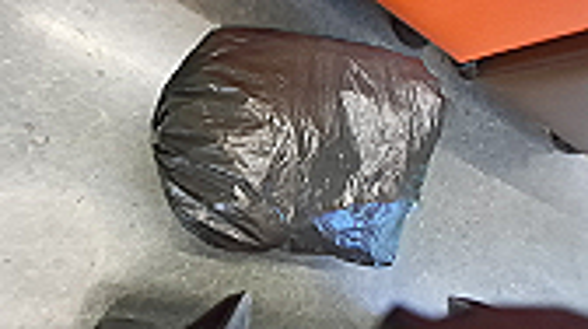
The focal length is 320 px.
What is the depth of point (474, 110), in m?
0.769
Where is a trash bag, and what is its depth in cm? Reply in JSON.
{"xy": [295, 120], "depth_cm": 32.5}
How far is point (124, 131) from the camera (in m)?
0.433
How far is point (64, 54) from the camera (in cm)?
40.3
